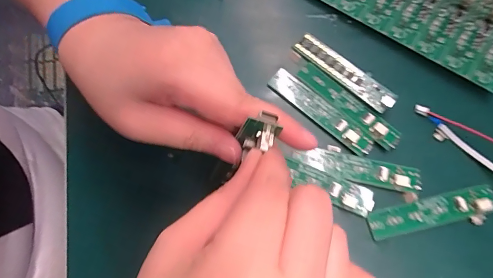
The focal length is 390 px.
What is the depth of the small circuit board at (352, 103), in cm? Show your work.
Edge pixels: (298, 66), (397, 145)
Real size: about 8.9 cm
Apparent size = sqrt((397 - 298)^2 + (145 - 66)^2) = 127 px
Distance from the camera = focal length * real size / apparent size = 390 * 8.9 / 127 = 27.3 cm
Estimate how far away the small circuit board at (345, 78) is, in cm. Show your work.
Edge pixels: (301, 39), (392, 107)
Real size: about 8.3 cm
Apparent size = sqrt((392 - 301)^2 + (107 - 39)^2) = 114 px
Distance from the camera = focal length * real size / apparent size = 390 * 8.3 / 114 = 28.4 cm
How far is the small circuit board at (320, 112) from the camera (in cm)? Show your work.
Edge pixels: (272, 75), (370, 151)
Real size: about 8.6 cm
Apparent size = sqrt((370 - 272)^2 + (151 - 75)^2) = 124 px
Distance from the camera = focal length * real size / apparent size = 390 * 8.6 / 124 = 27.0 cm
